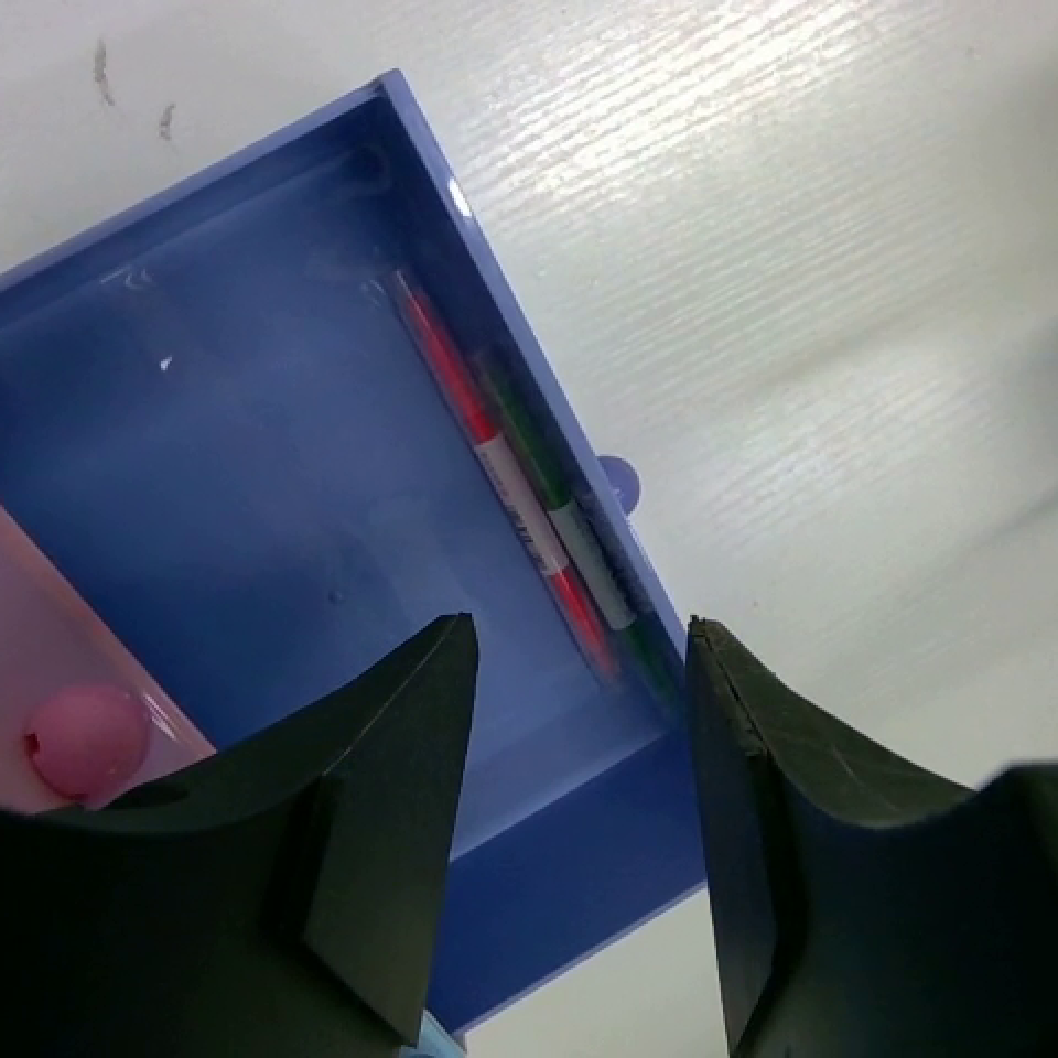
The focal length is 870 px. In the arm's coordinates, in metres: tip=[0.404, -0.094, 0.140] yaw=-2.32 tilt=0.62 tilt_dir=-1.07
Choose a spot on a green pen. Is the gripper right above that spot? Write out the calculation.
Green pen: at (547, 479)
Where the gripper would land: (501, 482)
Offset right in the picture ≈ 0.015 m
Offset up in the picture ≈ 0.000 m
Picture right, in the arm's axes = (cos(yaw), sin(yaw)) = (cos(-2.32), sin(-2.32)) = (-0.681, -0.732)
Picture up, in the arm's axes = (-sin(yaw), cos(yaw)) = (0.732, -0.681)
Move = offset right × picture right + offset up × picture up = 0.015 × (-0.681, -0.732) + 0.000 × (0.732, -0.681) = (-0.010, -0.011) m
Goal = tip + move = (0.404, -0.094) + (-0.010, -0.011) = (0.394, -0.105) m
Distance to move = √((-0.010)² + (-0.011)²) = 0.015 m
Lined up (within 0.02 m)? 0.015 < 0.02, so yes
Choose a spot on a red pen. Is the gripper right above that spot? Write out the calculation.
Red pen: at (430, 336)
Where the gripper would land: (501, 482)
Offset right in the picture ≈ -0.018 m
Offset up in the picture ≈ 0.044 m
Picture right, in the arm's axes = (cos(yaw), sin(yaw)) = (cos(-2.32), sin(-2.32)) = (-0.681, -0.732)
Picture up, in the arm's axes = (-sin(yaw), cos(yaw)) = (0.732, -0.681)
Move = offset right × picture right + offset up × picture up = -0.018 × (-0.681, -0.732) + 0.044 × (0.732, -0.681) = (0.044, -0.017) m
Goal = tip + move = (0.404, -0.094) + (0.044, -0.017) = (0.448, -0.111) m
Distance to move = √(0.044² + (-0.017)²) = 0.047 m
Lined up (within 0.02 m)? 0.047 ≥ 0.02, so no
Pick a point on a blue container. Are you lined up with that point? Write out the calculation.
Blue container: at (195, 395)
Where the gripper would land: (501, 482)
Offset right in the picture ≈ -0.084 m
Offset up in the picture ≈ 0.030 m
Picture right, in the arm's axes = (cos(yaw), sin(yaw)) = (cos(-2.32), sin(-2.32)) = (-0.681, -0.732)
Picture up, in the arm's axes = (-sin(yaw), cos(yaw)) = (0.732, -0.681)
Move = offset right × picture right + offset up × picture up = -0.084 × (-0.681, -0.732) + 0.030 × (0.732, -0.681) = (0.079, 0.041) m
Goal = tip + move = (0.404, -0.094) + (0.079, 0.041) = (0.483, -0.053) m
Distance to move = √(0.079² + 0.041²) = 0.089 m
Lined up (within 0.02 m)? 0.089 ≥ 0.02, so no
